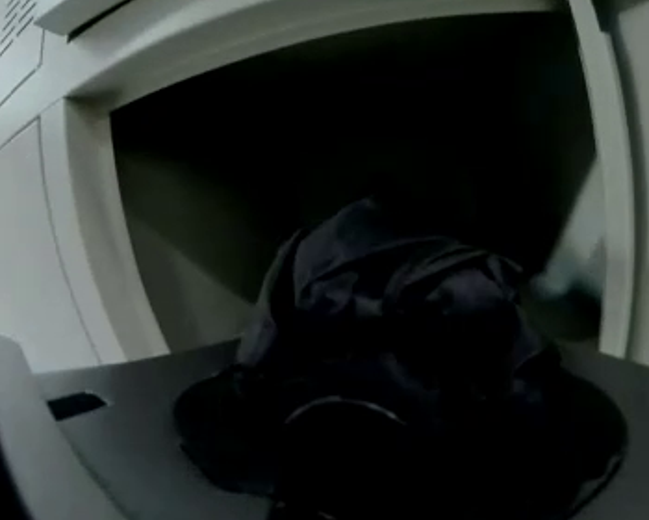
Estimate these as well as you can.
Range to the point at 295,4? Use cm. The point at 295,4 sits about 7.3 centimetres away.
The point at 392,8 — depth? Use cm. 7.2 centimetres, roughly.
Depth of the point at 627,95 from the viewer? Use cm. Depth: 4.8 centimetres.
